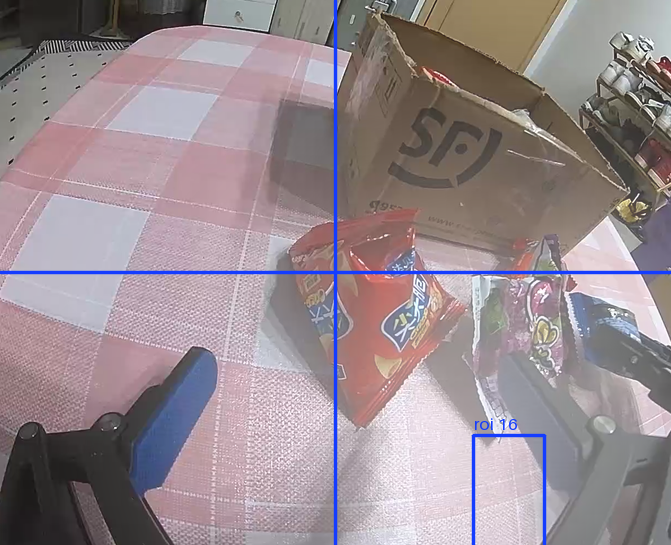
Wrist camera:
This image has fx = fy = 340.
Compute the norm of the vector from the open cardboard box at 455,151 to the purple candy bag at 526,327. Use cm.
10.6
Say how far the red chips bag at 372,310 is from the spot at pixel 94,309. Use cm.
13.8
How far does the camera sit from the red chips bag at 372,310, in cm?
13.3
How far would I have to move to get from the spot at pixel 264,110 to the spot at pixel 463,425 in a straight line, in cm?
30.1
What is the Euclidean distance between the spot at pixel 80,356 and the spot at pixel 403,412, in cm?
16.2
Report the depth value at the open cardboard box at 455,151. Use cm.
17.3
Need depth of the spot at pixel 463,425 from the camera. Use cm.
16.2
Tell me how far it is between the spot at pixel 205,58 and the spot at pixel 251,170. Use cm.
23.6
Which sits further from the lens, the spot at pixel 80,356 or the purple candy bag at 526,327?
purple candy bag at 526,327
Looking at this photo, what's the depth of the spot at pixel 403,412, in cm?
15.8
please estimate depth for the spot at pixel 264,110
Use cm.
28.7
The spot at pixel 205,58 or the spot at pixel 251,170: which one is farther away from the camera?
spot at pixel 205,58
